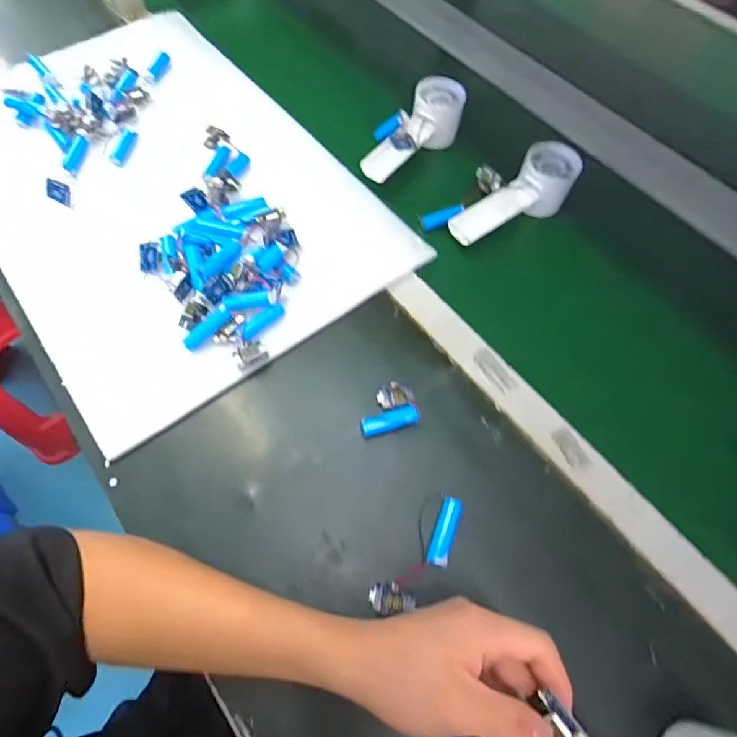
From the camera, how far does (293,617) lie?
287mm

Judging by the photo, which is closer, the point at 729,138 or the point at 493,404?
the point at 493,404

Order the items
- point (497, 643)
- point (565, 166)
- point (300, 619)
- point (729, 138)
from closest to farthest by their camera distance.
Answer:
1. point (497, 643)
2. point (300, 619)
3. point (565, 166)
4. point (729, 138)

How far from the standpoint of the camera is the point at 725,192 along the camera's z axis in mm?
1353

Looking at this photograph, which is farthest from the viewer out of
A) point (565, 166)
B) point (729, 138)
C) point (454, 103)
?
point (729, 138)

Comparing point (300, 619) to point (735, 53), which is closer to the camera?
point (300, 619)

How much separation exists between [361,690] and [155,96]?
0.684 meters

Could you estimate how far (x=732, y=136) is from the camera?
1264 millimetres

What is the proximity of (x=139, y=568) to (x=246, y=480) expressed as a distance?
0.123 meters

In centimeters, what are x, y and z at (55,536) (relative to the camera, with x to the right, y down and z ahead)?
(-19.8, 10.6, 28.8)

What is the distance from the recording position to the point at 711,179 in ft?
4.575

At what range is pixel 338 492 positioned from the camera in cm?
39.6

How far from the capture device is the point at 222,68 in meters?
0.628

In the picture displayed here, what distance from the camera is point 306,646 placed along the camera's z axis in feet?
0.911

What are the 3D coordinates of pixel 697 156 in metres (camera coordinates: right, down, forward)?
(0.983, -0.634, 1.415)

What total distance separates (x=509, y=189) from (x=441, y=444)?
29.7 cm

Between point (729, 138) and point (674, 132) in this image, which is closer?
point (729, 138)

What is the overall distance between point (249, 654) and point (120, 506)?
16.6cm

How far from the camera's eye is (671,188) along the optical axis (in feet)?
4.959

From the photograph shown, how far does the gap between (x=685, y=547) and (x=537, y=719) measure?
0.680ft

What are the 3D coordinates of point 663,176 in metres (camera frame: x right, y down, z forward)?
(0.964, -0.628, 1.542)

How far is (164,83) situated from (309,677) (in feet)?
2.221

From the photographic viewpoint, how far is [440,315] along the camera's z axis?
46.1 cm
